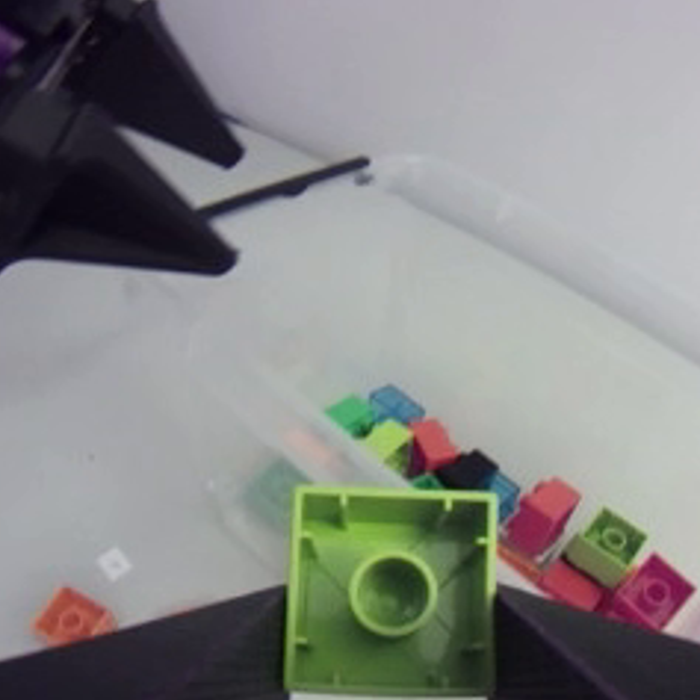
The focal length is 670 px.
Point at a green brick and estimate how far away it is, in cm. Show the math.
Location: (388, 550)
Endpoints: (387, 695), (394, 488)
Span in pixels = √((394 − 387)² + (695 − 488)²) = 207 px
Physical span ≈ 3.2 cm
Distance from the camera = focal length × physical span ÷ span in pixels = 670 × 3.2 ÷ 207 = 10.4 cm
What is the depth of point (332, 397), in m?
0.412
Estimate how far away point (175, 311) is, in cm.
22.9
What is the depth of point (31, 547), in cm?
34.4
